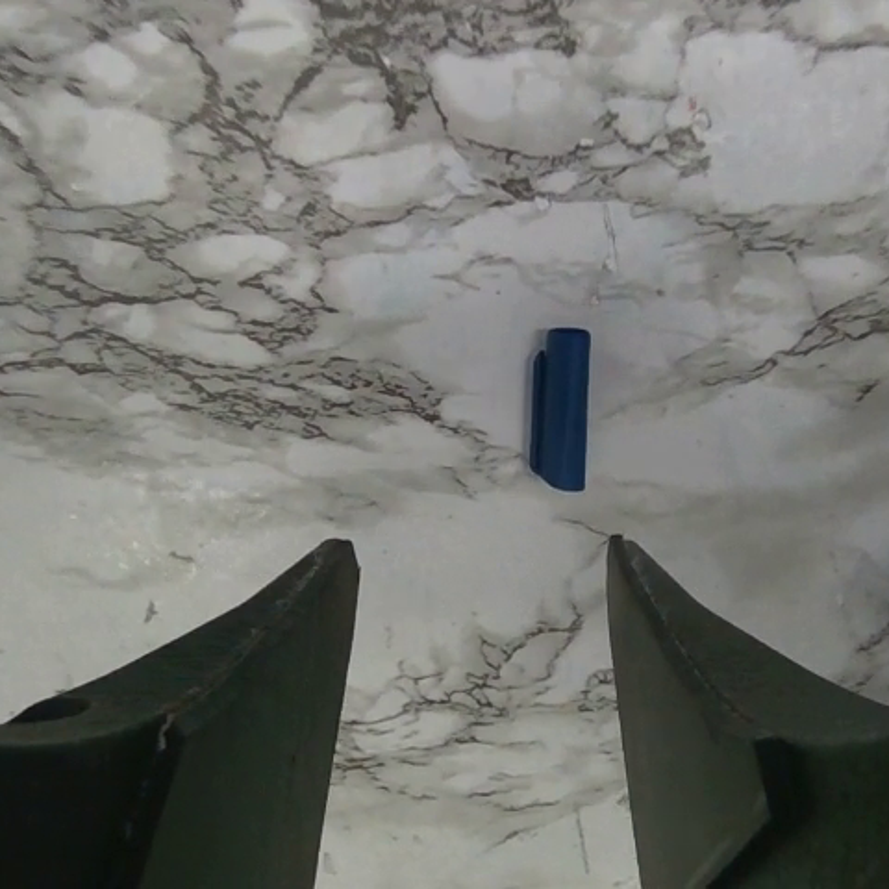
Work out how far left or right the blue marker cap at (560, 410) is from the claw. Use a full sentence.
Measured left/right from the fingertips, the blue marker cap at (560, 410) sits 1.8 cm right.
